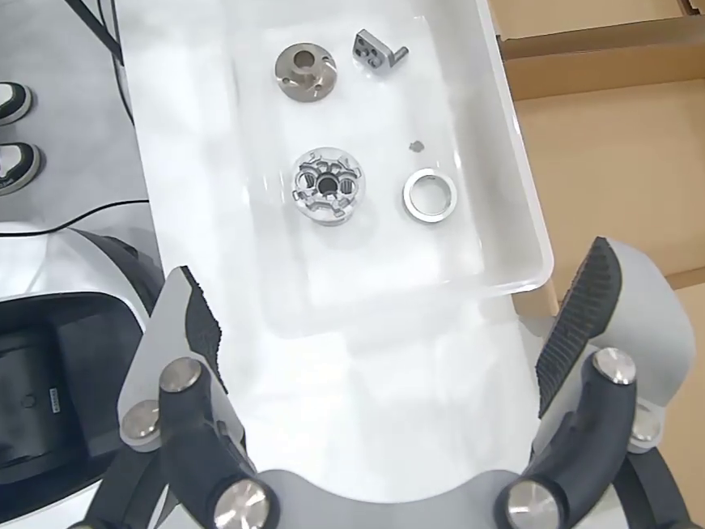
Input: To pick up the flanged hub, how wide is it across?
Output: 5.4 cm
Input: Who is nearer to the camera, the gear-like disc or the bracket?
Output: the gear-like disc
